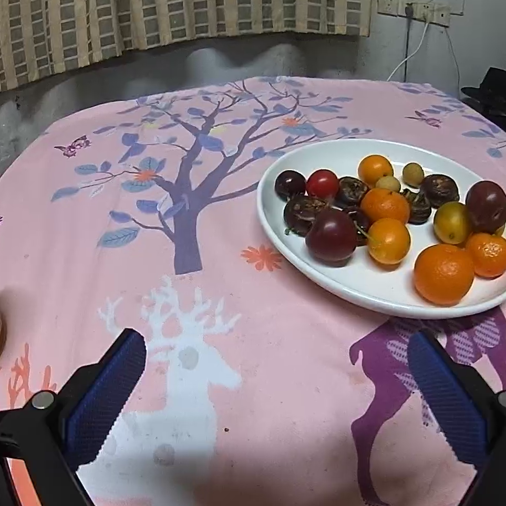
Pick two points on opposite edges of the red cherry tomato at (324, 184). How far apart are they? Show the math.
Physical size ≈ 3.0 cm
Opposite edges: (307, 179), (338, 189)
Size in the image = sqrt((338 - 307)^2 + (189 - 179)^2) = 33 px
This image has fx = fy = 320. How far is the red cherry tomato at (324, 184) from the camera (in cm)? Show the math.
Distance = focal length * physical size / size in the image = 320 * 3.0 / 33 = 29.1 cm
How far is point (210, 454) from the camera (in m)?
0.148
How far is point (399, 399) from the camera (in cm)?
17.1
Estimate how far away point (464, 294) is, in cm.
19.7
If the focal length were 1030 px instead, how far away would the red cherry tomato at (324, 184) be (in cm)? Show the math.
Distance = focal length * physical size / size in the image = 1030 * 3.0 / 33 = 93.6 cm
